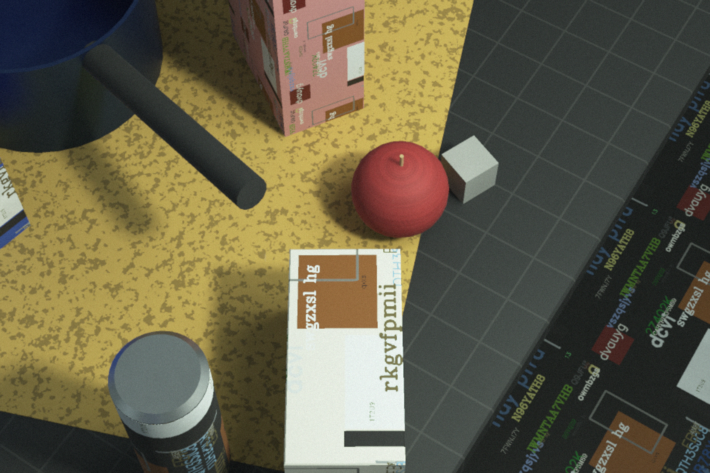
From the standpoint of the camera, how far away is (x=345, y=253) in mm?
747

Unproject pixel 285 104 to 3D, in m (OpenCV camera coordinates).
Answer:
(-0.048, -0.090, 0.852)

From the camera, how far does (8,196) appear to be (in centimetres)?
80.9

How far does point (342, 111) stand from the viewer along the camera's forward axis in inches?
35.01

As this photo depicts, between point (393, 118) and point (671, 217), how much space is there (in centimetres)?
115.2

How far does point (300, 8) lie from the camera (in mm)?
775

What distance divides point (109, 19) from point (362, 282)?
332mm

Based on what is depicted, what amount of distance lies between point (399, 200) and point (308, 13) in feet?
0.430

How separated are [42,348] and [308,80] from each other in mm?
248

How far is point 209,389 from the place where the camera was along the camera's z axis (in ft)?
2.154

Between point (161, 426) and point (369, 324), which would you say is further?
point (369, 324)

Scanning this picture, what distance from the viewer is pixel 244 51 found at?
0.912 metres

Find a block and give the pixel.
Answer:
[469, 169]

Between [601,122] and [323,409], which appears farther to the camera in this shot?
[601,122]

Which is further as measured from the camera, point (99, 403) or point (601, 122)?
point (601, 122)

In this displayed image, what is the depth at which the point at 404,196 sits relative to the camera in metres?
0.797

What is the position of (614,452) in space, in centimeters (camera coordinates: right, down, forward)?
(36.5, 30.4, 175.3)

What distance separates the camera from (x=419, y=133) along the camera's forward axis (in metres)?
0.887
